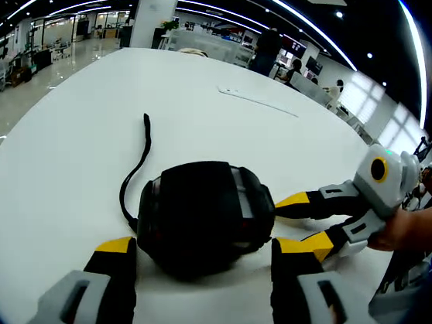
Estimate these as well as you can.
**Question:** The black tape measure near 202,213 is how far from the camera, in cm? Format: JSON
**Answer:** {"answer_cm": 7.1}

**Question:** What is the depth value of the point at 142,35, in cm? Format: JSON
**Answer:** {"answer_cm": 329.6}

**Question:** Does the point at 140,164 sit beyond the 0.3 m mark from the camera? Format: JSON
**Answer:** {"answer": false}

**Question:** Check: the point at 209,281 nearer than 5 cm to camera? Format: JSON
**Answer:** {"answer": false}

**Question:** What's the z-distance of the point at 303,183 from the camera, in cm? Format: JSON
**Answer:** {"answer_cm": 24.4}

